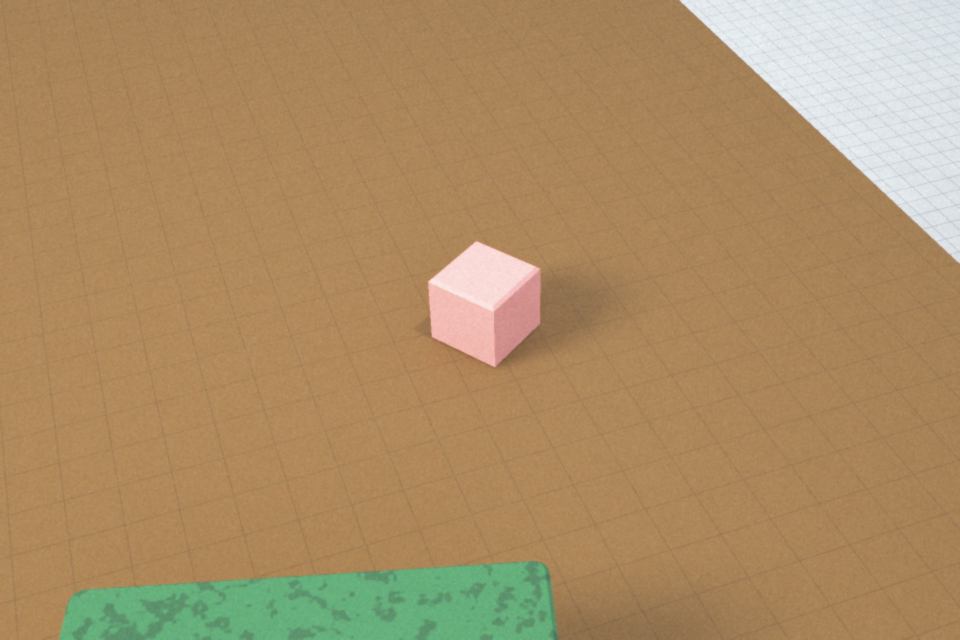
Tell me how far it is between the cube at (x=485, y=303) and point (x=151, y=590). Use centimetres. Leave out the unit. 13.0
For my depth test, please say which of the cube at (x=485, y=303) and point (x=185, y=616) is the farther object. cube at (x=485, y=303)
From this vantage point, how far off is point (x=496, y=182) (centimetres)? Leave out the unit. 44.0
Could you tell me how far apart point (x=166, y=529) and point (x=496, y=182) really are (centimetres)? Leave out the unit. 18.1
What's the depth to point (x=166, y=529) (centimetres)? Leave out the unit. 32.2
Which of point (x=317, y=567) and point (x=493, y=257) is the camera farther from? point (x=493, y=257)
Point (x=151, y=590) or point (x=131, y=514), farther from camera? point (x=131, y=514)
